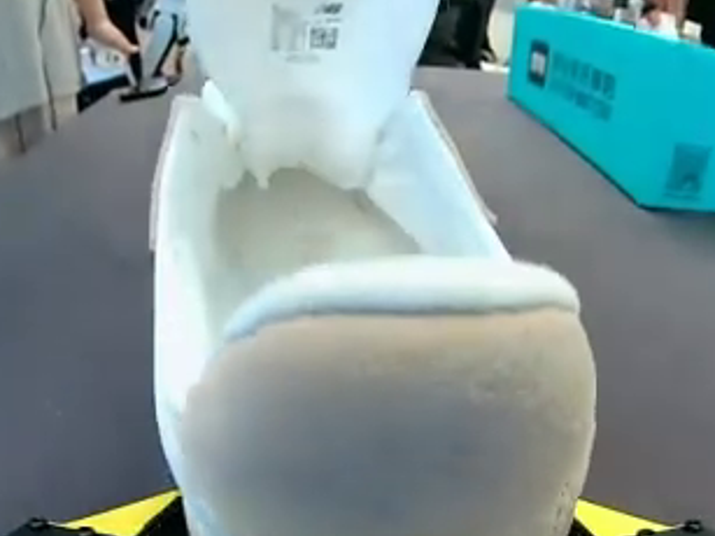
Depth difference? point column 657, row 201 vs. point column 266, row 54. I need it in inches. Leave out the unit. 8.7
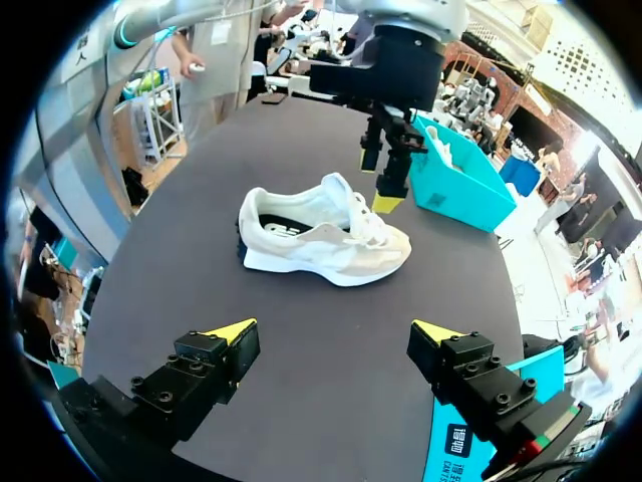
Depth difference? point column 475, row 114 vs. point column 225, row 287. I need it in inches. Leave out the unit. 105.7
